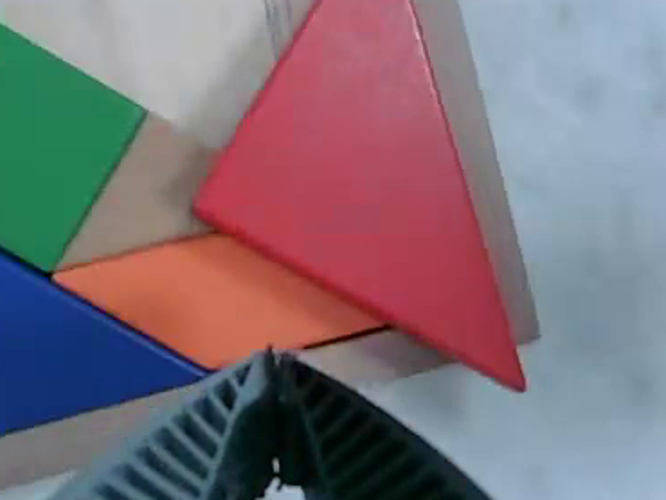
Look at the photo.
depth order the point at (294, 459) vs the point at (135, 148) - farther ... The point at (135, 148).
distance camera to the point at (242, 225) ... 5.9 inches.
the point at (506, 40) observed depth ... 6.1 inches.
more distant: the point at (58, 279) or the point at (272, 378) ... The point at (58, 279).
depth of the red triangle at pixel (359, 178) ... 6.0 inches.
